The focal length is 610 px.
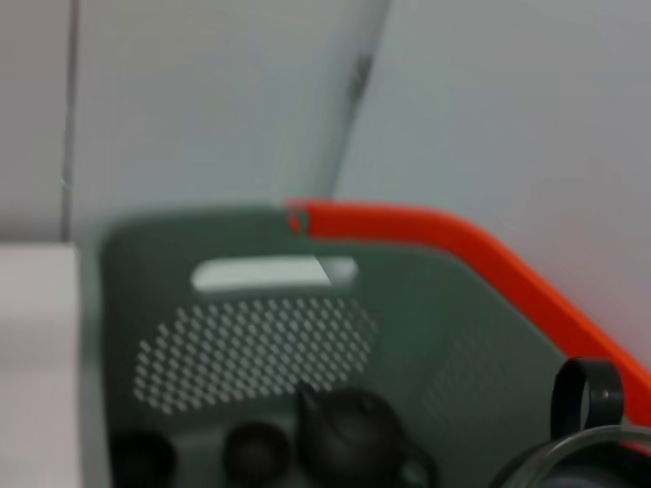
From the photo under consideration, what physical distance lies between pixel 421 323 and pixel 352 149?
0.889ft

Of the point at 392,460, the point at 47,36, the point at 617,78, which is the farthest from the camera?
the point at 47,36

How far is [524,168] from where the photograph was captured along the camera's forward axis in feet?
1.428

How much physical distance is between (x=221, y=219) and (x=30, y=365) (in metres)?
0.228

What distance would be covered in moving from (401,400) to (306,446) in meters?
0.083

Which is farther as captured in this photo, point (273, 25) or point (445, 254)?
point (273, 25)

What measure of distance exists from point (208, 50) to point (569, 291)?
0.370 meters

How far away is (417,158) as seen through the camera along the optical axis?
21.63 inches

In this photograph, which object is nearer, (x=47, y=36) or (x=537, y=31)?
(x=537, y=31)

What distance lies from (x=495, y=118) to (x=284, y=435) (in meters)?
0.279

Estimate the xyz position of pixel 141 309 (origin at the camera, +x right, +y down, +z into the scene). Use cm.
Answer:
(-10.8, 3.5, 35.4)

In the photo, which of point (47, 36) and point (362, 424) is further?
point (47, 36)

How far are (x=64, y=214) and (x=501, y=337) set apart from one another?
0.435 m

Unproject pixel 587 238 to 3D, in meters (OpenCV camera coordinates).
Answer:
(0.161, -0.006, 0.390)

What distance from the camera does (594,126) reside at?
1.257ft

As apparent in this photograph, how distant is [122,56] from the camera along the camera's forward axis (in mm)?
537

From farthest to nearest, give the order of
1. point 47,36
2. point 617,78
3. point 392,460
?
point 47,36
point 392,460
point 617,78

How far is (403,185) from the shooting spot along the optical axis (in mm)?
572

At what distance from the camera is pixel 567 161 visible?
403 millimetres

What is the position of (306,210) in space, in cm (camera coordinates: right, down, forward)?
(-1.5, -2.3, 37.7)

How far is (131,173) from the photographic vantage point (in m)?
0.604

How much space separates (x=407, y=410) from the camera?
465mm

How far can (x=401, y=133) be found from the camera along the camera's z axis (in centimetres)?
57.1
